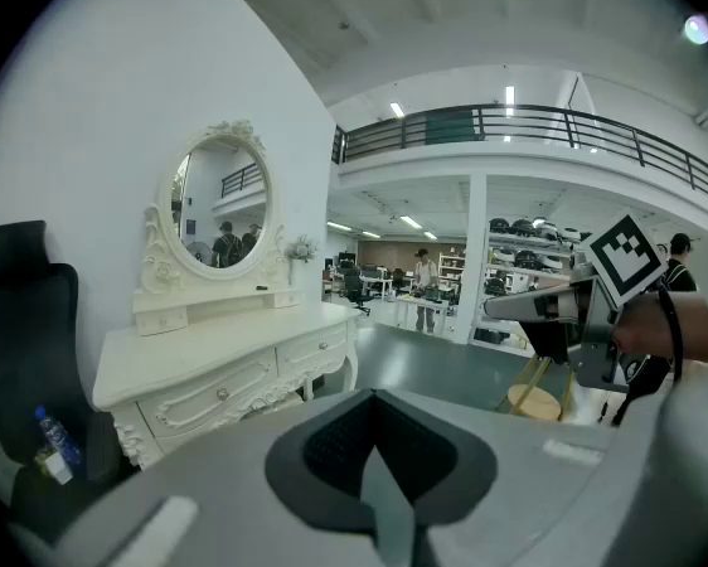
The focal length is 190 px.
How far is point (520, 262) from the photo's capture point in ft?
6.226

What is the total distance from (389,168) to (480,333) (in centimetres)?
296.1

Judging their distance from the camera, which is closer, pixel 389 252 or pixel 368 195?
pixel 368 195

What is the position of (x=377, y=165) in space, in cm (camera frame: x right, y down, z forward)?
(35.8, -196.3, 288.2)

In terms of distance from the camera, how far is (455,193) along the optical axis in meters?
2.965

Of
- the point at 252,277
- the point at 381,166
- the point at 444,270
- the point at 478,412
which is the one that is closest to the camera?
the point at 478,412

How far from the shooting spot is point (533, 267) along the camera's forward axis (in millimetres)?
1768

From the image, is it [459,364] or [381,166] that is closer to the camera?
[459,364]

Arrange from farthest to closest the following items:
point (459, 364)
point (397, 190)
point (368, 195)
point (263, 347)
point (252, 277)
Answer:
point (368, 195) > point (397, 190) > point (459, 364) > point (252, 277) > point (263, 347)

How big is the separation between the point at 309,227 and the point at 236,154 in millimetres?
570

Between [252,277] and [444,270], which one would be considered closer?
[252,277]

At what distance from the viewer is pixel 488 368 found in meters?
1.688

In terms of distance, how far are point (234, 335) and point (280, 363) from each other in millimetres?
166

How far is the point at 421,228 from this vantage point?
186.28 inches

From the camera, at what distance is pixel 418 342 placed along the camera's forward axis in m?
2.476

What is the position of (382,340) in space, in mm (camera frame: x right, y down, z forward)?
(386, 793, 2524)

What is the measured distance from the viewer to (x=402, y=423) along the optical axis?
73 millimetres

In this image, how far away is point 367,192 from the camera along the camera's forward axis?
3710 millimetres

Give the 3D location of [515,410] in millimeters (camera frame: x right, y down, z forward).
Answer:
(953, 750, 760)

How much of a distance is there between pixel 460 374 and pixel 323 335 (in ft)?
5.363

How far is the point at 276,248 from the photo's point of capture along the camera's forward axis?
0.950 metres

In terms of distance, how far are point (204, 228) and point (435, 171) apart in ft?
9.248

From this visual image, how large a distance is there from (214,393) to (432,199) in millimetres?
4219
